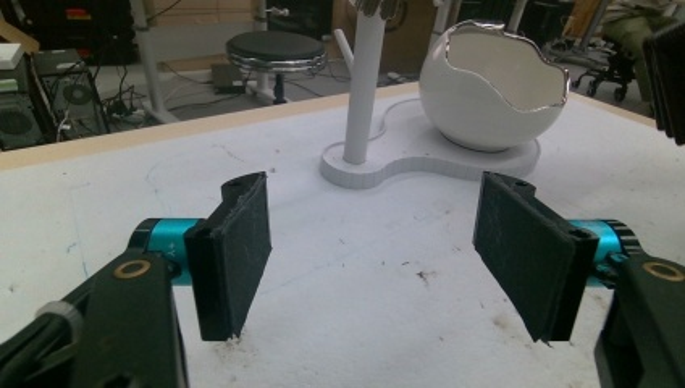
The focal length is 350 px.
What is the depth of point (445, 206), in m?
0.28
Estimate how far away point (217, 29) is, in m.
1.61
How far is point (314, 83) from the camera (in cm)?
227.5
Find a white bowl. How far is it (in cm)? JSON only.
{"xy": [493, 89], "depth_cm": 28.1}
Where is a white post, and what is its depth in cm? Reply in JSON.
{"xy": [369, 25], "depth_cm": 23.4}
